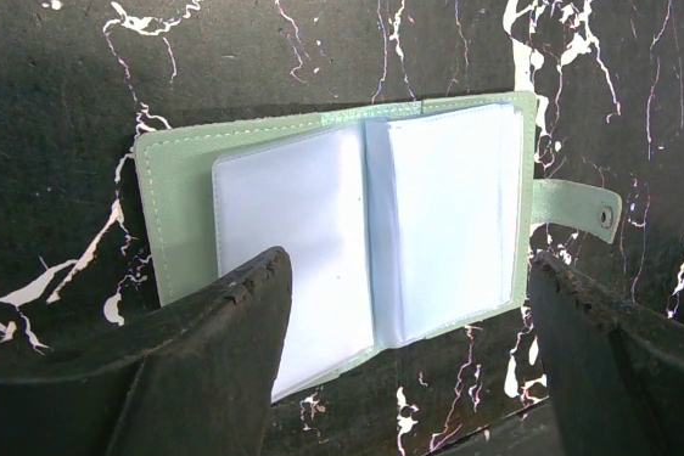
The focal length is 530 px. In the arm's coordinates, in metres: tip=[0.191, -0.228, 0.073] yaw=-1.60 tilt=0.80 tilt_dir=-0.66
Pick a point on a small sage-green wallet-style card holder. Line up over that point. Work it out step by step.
Small sage-green wallet-style card holder: at (398, 200)
Where the gripper would land: (340, 218)
Offset right in the picture ≈ 0.024 m
Offset up in the picture ≈ 0.003 m
Picture right, in the arm's axes = (cos(yaw), sin(yaw)) = (cos(-1.60), sin(-1.60)) = (-0.029, -1.000)
Picture up, in the arm's axes = (-sin(yaw), cos(yaw)) = (1.000, -0.029)
Move = offset right · picture right + offset up · picture up = 0.024 · (-0.029, -1.000) + 0.003 · (1.000, -0.029) = (0.002, -0.024) m
Goal = tip + move = (0.191, -0.228) + (0.002, -0.024) = (0.193, -0.252) m
Distance to move = √(0.002² + (-0.024)²) = 0.024 m
Lined up to begin with (within 0.02 m)? 0.024 ≥ 0.02, so no
